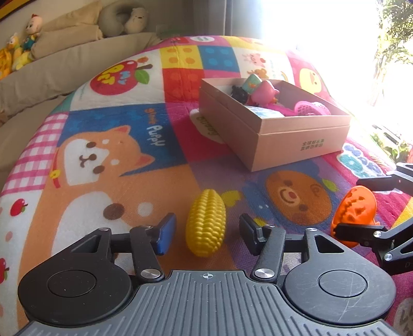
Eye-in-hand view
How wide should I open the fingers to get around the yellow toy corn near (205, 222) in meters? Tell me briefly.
Best guess: 0.027 m.
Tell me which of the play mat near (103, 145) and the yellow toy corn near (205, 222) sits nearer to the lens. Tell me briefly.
The yellow toy corn.
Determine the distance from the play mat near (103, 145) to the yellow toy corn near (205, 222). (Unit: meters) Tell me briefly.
They're about 0.219 m apart.
